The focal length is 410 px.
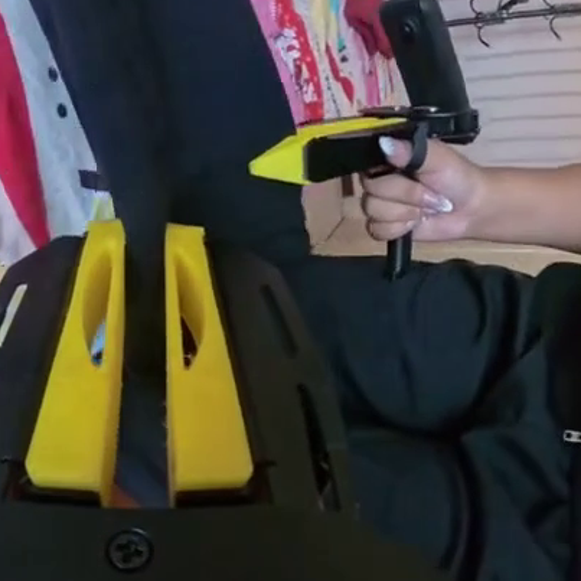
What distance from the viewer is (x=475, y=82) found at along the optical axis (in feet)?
7.75

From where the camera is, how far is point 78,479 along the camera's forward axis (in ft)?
0.19

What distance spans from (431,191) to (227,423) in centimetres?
24.1

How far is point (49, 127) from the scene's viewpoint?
0.583ft

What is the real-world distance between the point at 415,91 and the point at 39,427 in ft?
0.97

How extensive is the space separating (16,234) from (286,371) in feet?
0.53

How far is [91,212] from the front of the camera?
208 mm

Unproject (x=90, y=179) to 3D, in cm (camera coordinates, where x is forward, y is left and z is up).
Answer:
(20.6, 11.2, 6.3)

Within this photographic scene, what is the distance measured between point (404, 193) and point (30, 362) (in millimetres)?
247

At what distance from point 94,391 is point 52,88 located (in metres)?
0.19

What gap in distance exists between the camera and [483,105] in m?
2.42

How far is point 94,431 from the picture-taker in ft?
0.21

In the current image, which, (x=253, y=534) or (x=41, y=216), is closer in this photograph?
(x=253, y=534)

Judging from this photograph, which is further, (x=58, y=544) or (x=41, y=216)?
(x=41, y=216)

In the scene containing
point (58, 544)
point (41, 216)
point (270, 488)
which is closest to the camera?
point (58, 544)

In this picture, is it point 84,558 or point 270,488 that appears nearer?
point 84,558

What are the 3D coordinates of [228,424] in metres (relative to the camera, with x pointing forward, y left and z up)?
(0.074, 0.010, -0.025)

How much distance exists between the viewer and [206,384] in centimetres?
7.9

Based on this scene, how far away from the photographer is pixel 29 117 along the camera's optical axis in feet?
0.54

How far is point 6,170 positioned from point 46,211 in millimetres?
31

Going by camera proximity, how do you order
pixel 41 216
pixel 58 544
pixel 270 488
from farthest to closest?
pixel 41 216
pixel 270 488
pixel 58 544

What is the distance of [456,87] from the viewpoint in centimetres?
25.5

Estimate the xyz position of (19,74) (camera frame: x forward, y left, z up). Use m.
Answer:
(0.156, 0.133, 0.112)
